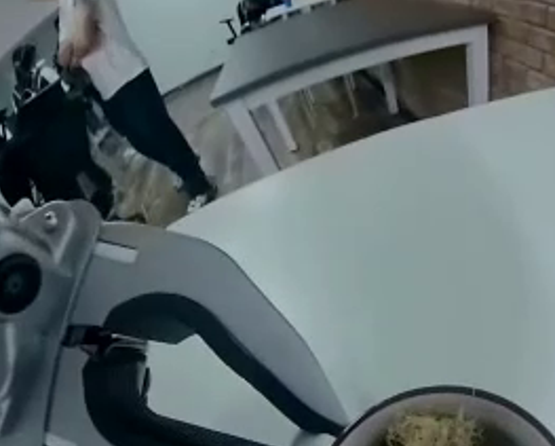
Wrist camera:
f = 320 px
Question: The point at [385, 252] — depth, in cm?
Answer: roughly 24.1 centimetres

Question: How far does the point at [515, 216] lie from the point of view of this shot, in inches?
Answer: roughly 8.1 inches

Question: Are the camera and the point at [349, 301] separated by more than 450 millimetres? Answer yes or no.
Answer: no

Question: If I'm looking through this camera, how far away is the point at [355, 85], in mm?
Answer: roughly 2440 millimetres

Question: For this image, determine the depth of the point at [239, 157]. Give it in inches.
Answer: roughly 90.4 inches

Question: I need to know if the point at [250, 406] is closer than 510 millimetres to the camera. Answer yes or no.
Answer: yes

